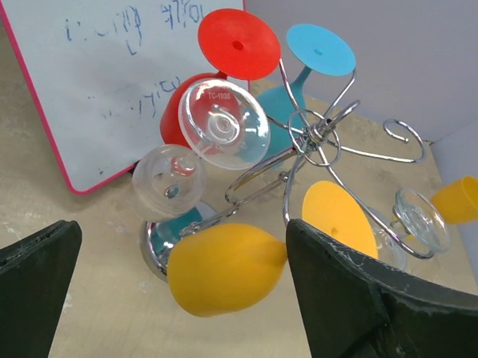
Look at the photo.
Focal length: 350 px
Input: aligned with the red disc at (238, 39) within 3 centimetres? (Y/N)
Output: N
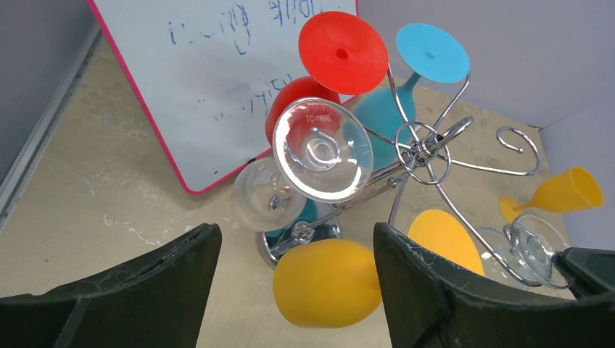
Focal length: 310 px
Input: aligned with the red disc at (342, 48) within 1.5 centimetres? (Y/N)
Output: N
